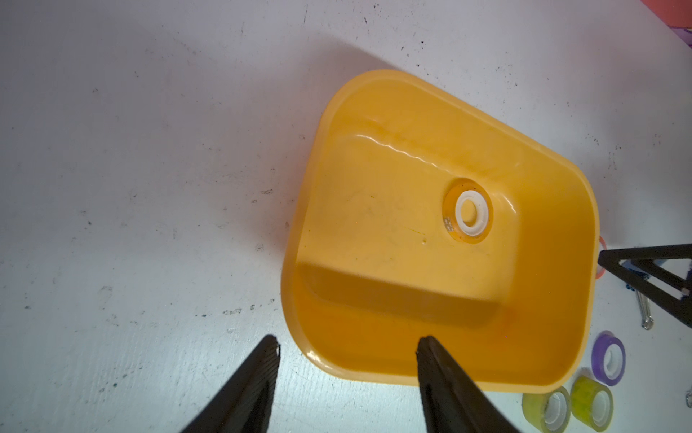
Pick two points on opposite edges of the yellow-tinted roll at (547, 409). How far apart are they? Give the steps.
Real size: about 5.0 cm
Endpoints: (522, 409), (569, 409)
Apparent size = 569 - 522 = 47 px
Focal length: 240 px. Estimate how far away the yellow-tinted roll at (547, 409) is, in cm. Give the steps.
Depth = focal length * real size / apparent size = 240 * 5.0 / 47 = 25.5 cm
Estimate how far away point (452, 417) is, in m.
0.066
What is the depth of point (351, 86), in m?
0.135
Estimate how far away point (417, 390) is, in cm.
21.5
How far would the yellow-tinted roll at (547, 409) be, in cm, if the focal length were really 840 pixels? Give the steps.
Depth = focal length * real size / apparent size = 840 * 5.0 / 47 = 89.4 cm
